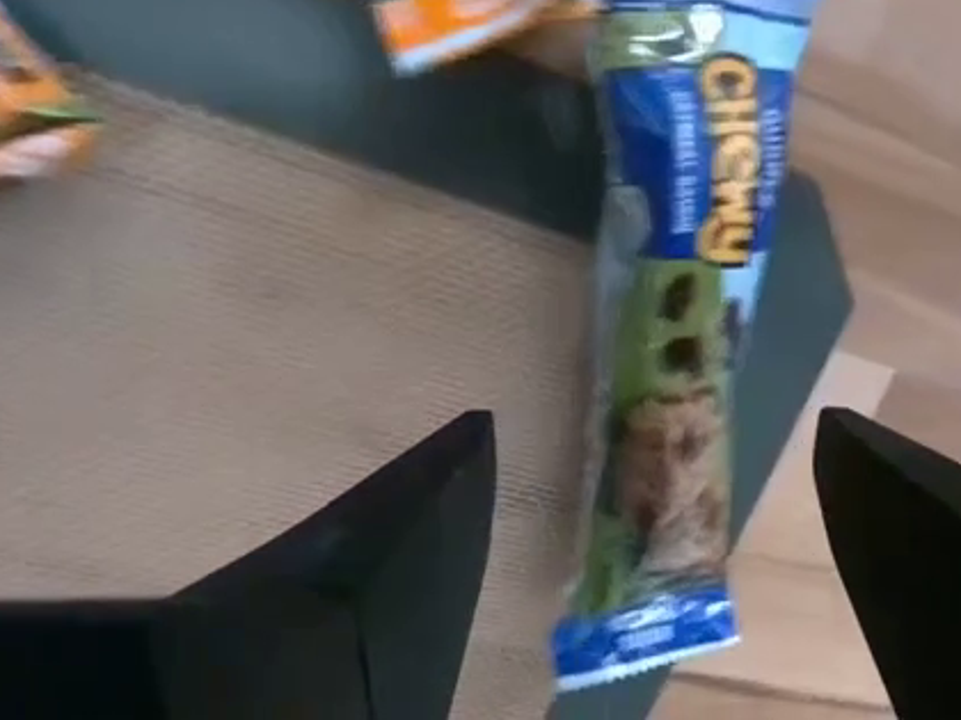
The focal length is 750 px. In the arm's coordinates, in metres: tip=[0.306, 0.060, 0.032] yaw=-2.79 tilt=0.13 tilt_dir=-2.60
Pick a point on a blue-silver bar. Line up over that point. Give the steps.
Blue-silver bar: pixel (676, 298)
Going straight down, the gripper lands at: (627, 374)
Error right in the picture ≈ 0.007 m
Error up in the picture ≈ 0.014 m
Picture right, in the arm's axes = (cos(yaw), sin(yaw)) = (cos(-2.79), sin(-2.79)) = (-0.939, -0.344)
Picture up, in the arm's axes = (-sin(yaw), cos(yaw)) = (0.344, -0.939)
Move = error right × picture right + error up × picture up = 0.007 × (-0.939, -0.344) + 0.014 × (0.344, -0.939) = (-0.002, -0.016) m
New position = tip + move = (0.306, 0.060) + (-0.002, -0.016) = (0.304, 0.044) m
Distance to move = √((-0.002)² + (-0.016)²) = 0.016 m
Lined up already (within 0.02 m)? 0.016 < 0.02, so yes
